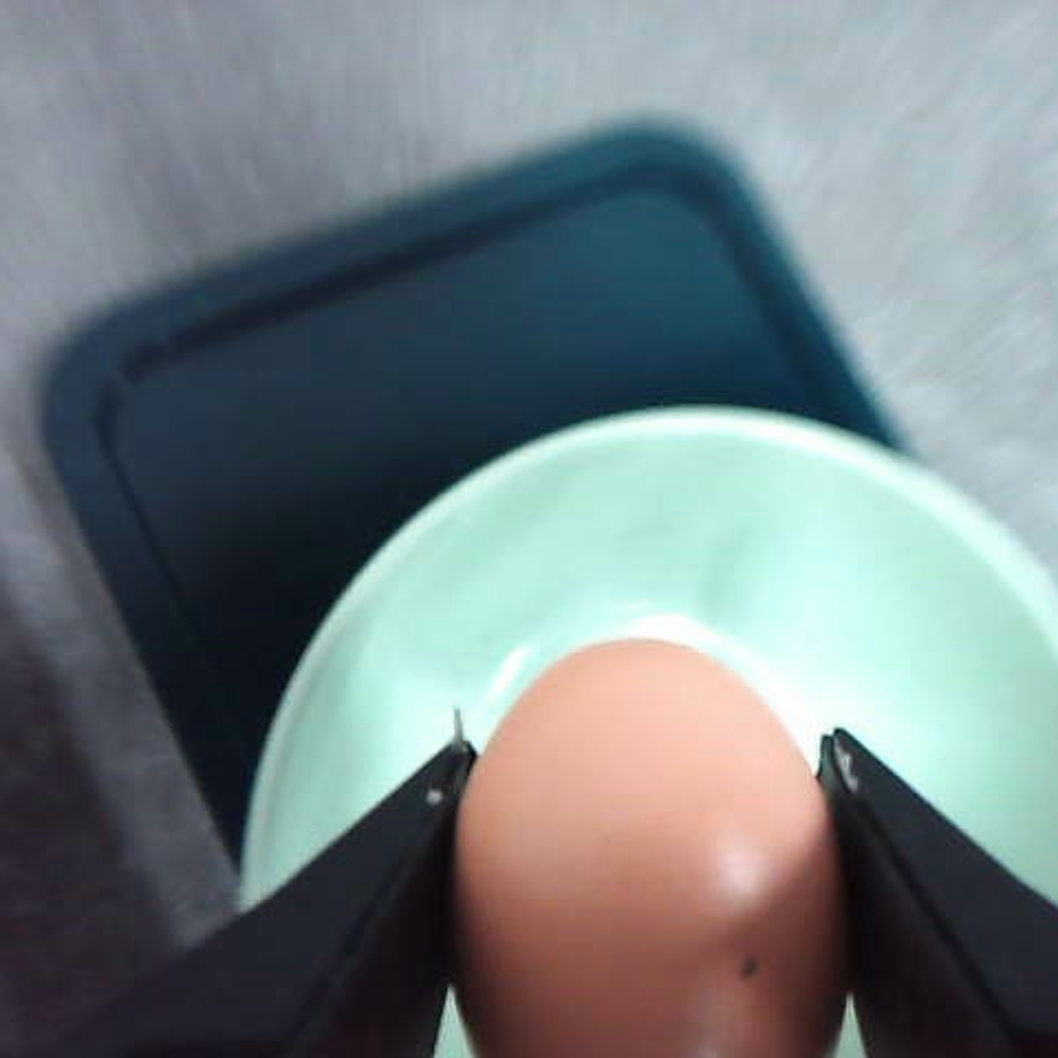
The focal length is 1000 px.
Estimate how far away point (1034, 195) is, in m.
0.267
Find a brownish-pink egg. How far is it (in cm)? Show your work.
Pixel: (651, 887)
Edges: (457, 848), (834, 848)
Size in pixels = 834 - 457 = 377 px
True size ≈ 3.8 cm
Distance from the camera = focal length × true size / size in pixels = 1000 × 3.8 / 377 = 10.1 cm
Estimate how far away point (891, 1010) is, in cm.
9.5
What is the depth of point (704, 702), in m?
0.104
